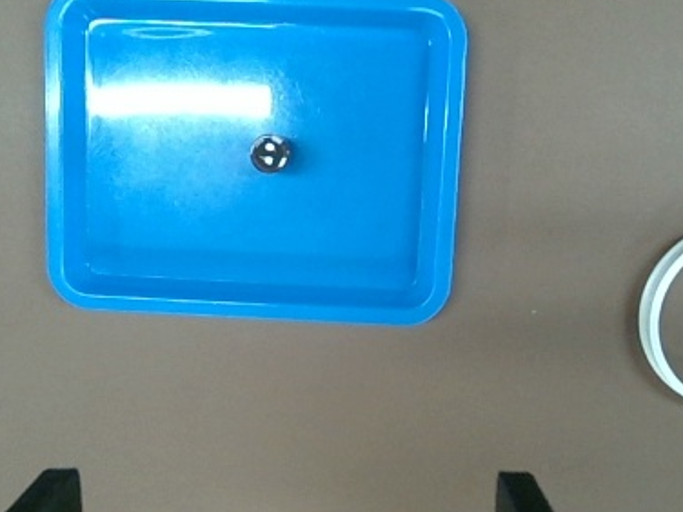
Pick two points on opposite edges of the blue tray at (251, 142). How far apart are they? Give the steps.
Physical size ≈ 33.4 cm
Edge pixels: (47, 144), (457, 160)
Apparent size = sqrt((457 - 47)^2 + (160 - 144)^2) = 410 px
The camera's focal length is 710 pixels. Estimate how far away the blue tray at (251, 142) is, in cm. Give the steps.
Depth = focal length * physical size / apparent size = 710 * 33.4 / 410 = 57.8 cm
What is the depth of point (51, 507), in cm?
13.6
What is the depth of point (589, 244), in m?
0.596
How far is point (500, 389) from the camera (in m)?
0.616
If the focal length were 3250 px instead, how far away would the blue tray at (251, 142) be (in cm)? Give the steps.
Depth = focal length * physical size / apparent size = 3250 * 33.4 / 410 = 264.8 cm
